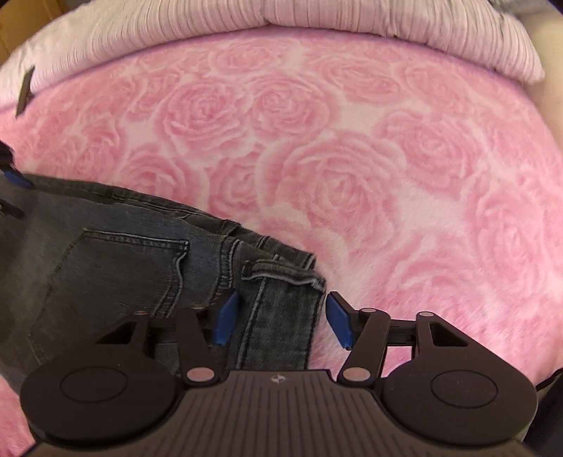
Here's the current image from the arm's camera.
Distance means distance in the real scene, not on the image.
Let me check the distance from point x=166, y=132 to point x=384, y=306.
307 mm

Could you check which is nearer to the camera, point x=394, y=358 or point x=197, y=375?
point x=197, y=375

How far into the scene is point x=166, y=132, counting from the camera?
287 mm

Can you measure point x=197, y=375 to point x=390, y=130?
306 mm

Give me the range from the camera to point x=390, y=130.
267 mm

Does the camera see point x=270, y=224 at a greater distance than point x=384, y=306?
yes

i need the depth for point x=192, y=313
94 mm

